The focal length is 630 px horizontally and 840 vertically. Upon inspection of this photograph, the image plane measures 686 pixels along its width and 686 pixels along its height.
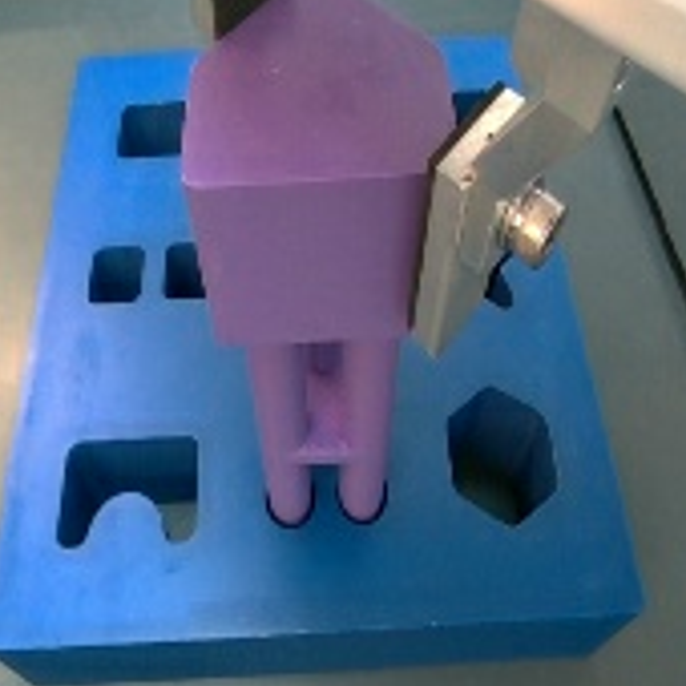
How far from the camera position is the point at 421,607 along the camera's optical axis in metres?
0.21

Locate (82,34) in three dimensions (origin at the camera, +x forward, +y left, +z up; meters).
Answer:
(0.405, 0.172, 0.153)

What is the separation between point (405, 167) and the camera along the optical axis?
4.44 inches

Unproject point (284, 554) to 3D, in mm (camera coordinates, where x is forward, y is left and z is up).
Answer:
(217, 20, -55)

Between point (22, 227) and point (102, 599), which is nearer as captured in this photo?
point (102, 599)

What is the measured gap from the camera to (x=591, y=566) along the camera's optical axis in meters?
0.22

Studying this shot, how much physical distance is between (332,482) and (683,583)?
6.16 inches

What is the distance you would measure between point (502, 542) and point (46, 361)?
0.595 ft

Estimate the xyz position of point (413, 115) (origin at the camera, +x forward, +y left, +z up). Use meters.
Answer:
(0.119, -0.013, 0.032)

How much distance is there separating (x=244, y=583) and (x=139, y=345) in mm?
86

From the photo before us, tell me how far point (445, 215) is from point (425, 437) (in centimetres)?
13.6

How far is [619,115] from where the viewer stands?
38.6 cm

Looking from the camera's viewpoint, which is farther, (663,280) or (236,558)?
(663,280)

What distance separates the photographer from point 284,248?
0.12m

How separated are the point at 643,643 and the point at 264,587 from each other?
15.8cm

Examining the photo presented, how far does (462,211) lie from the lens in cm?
10.6

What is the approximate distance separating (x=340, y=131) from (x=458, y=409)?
14.2 centimetres

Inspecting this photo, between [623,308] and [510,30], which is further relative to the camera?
[510,30]

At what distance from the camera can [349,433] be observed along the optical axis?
192 millimetres

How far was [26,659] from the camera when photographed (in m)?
0.21

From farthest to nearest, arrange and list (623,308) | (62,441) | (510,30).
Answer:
1. (510,30)
2. (623,308)
3. (62,441)

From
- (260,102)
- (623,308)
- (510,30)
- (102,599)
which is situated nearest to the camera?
(260,102)

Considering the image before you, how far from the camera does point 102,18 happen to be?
0.41 metres
